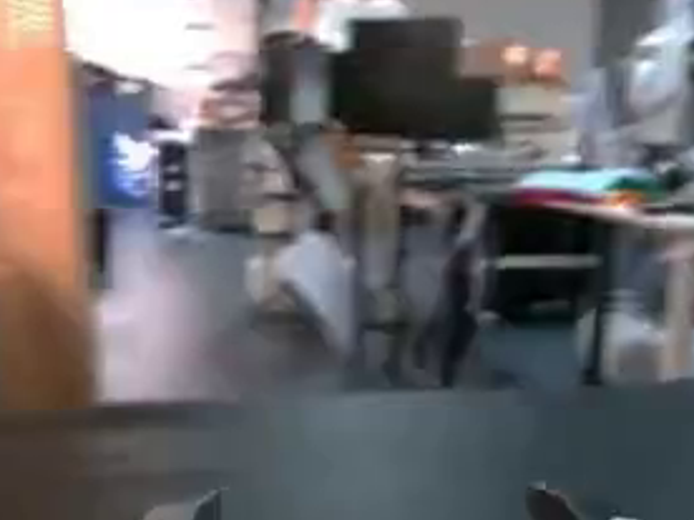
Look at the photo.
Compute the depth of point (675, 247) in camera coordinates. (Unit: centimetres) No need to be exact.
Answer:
185 centimetres.
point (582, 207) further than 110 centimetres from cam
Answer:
Yes.
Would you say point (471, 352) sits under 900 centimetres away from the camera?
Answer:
Yes.
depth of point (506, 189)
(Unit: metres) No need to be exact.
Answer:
2.30 metres.
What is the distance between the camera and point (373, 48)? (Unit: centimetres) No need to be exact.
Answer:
247 centimetres.
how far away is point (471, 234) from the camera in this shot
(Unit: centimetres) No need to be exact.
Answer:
240 centimetres.
